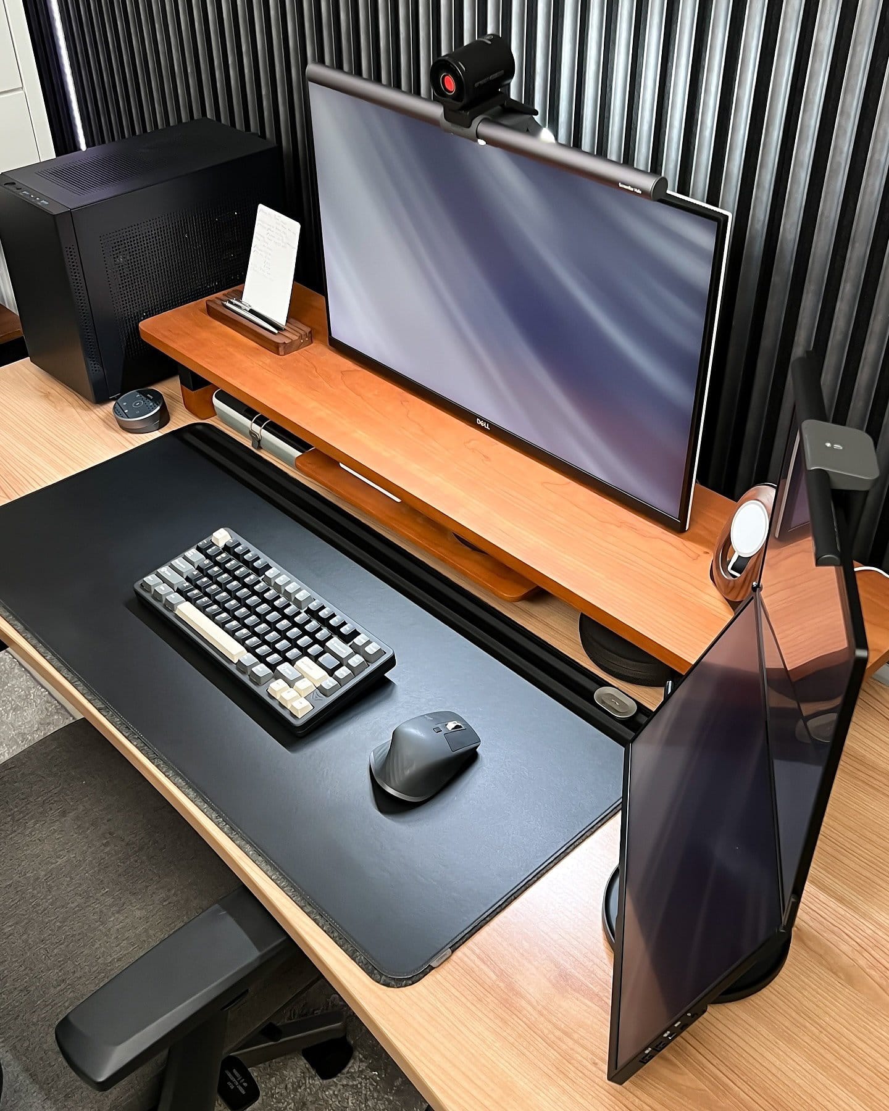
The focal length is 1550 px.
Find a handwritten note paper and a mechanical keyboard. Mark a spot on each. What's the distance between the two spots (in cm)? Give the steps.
Handwritten note paper: pixel (271, 265), depth ≈ 216.9 cm
Mechanical keyboard: pixel (267, 629), depth ≈ 180.4 cm
Gap across the image ≈ 49.3 cm
Depth gap = 216.9 − 180.4 = 36.5 cm
Straight-line distance = √(gap across the image² + depth gap²) = √(49.3² + 36.5²) = 61.3 cm
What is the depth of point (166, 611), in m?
1.845
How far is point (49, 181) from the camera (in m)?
2.155
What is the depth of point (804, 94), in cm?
165.0
